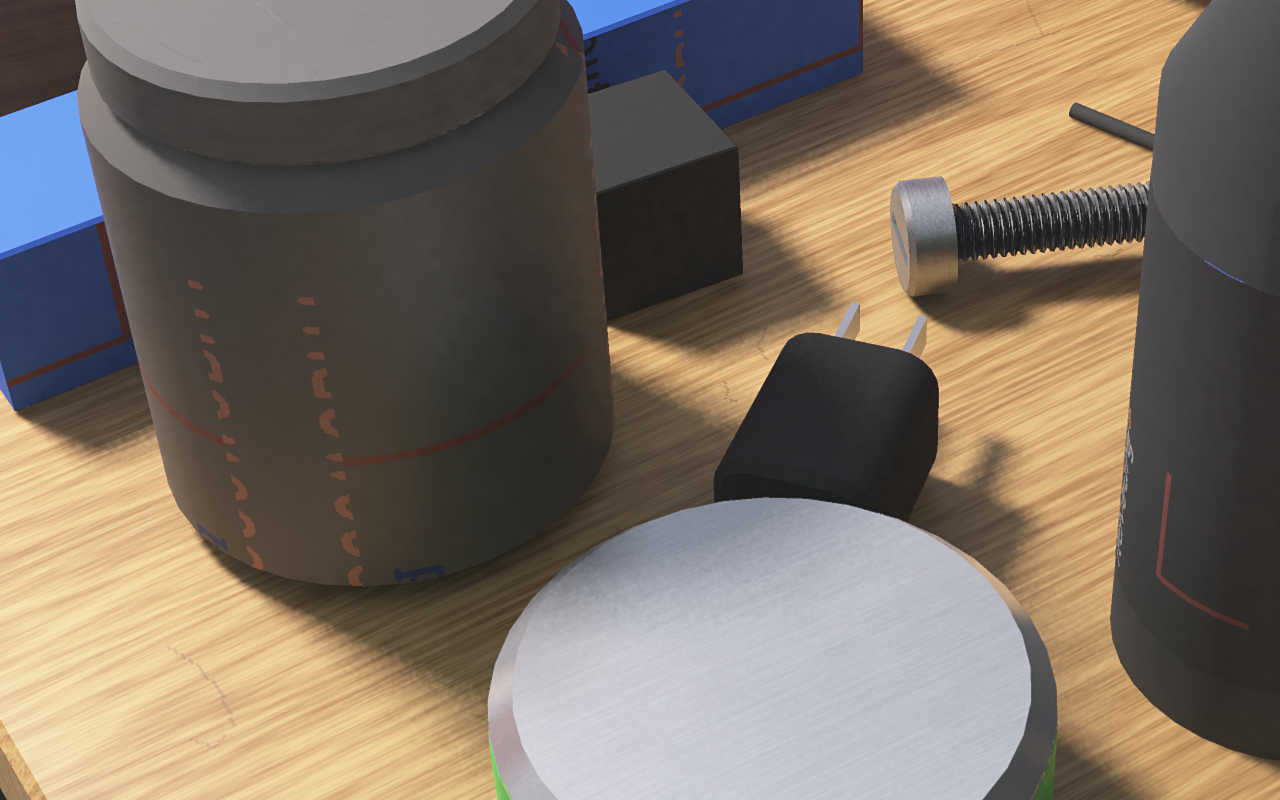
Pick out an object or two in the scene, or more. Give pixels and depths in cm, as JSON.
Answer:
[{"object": "charger", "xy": [839, 424], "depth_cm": 42.5}]

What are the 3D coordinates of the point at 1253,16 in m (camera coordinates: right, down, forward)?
(0.082, -0.052, 0.339)

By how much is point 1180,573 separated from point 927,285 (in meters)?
0.11

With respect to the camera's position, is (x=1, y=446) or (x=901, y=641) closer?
(x=901, y=641)

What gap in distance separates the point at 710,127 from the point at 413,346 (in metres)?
0.11

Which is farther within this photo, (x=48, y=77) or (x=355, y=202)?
(x=48, y=77)

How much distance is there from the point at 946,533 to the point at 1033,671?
0.07m

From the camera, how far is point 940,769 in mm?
359

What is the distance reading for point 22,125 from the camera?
495mm

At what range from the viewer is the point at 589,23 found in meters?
0.51

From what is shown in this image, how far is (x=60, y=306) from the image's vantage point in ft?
1.56

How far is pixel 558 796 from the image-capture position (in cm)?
35.9

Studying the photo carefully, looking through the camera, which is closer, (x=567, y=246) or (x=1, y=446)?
(x=567, y=246)

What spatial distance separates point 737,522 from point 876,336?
0.10 m

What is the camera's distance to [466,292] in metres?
0.40

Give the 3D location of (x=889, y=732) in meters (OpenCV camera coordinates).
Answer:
(0.036, 0.048, 0.365)

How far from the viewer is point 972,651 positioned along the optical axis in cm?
37.6

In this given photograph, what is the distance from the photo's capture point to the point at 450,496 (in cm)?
42.5
